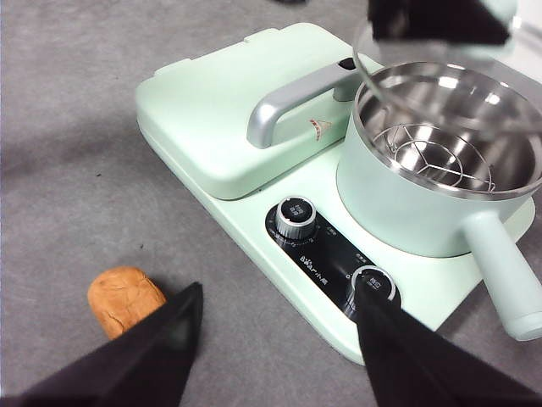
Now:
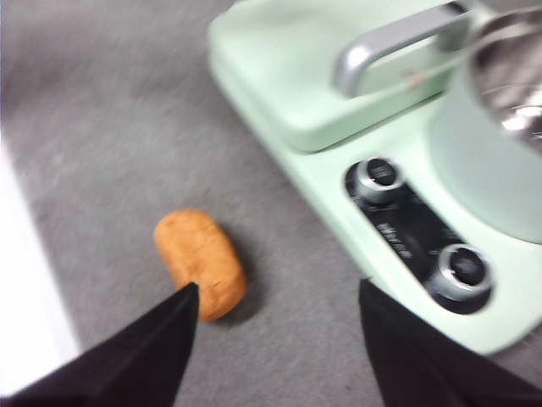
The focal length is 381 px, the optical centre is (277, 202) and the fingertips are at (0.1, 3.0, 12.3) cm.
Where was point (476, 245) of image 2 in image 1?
[381, 265]
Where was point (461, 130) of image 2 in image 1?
[359, 168]
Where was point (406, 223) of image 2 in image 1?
[323, 253]
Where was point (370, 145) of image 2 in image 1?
[288, 187]
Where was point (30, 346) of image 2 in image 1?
out of view
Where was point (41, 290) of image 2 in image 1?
out of view
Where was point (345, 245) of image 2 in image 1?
[273, 281]
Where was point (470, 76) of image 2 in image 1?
[362, 123]
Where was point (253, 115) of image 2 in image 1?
[181, 170]
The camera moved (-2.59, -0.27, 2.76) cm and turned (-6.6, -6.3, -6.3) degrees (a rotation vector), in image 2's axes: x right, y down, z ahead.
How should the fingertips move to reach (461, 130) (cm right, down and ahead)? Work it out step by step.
Match in image 1: (359, 168)
Lens distortion: small
With the camera's turn undone = (359, 168) rotated by (6.6, 6.3, 6.3) degrees = (412, 133)
Disparity in x = 412 - 461 = -49 px
Pixels from centre = 412 - 277 = 135 px
Depth = (focal length * move right - pixels from centre * move ahead) / disparity = (381 * (-2.59) - 135 * 2.76) / (-49) = (-986.79 - 372.6) / (-49) = -1359.39 / (-49) = 27.7 cm
Right of the camera = (x - centre x) * depth / focal length = (461 - 277) * 27.7 / 381 = 13.4 cm
Down from the camera = (y - centre y) * depth / focal length = (130 - 202) * 27.7 / 381 = -5.2 cm
From the fingertips = (right, down, depth) - fingertips = (13.4, -5.2, 27.7) - (0.1, 3.0, 12.3) = (13.3, -8.2, 15.4) cm
Would closing now pinch that exact spot? no
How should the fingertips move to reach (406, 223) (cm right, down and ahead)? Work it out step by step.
Match in image 1: (323, 253)
Lens distortion: small
With the camera's turn undone = (323, 253) rotated by (6.6, 6.3, 6.3) degrees = (362, 216)
Disparity in x = 362 - 406 = -44 px
Pixels from centre = 362 - 277 = 85 px
Depth = (focal length * move right - pixels from centre * move ahead) / disparity = (381 * (-2.59) - 85 * 2.76) / (-44) = (-986.79 - 234.6) / (-44) = -1221.39 / (-44) = 27.8 cm
Right of the camera = (x - centre x) * depth / focal length = (406 - 277) * 27.8 / 381 = 9.4 cm
Down from the camera = (y - centre y) * depth / focal length = (223 - 202) * 27.8 / 381 = 1.5 cm
From the fingertips = (right, down, depth) - fingertips = (9.4, 1.5, 27.8) - (0.1, 3.0, 12.3) = (9.3, -1.5, 15.5) cm
Would closing now pinch that exact spot? no
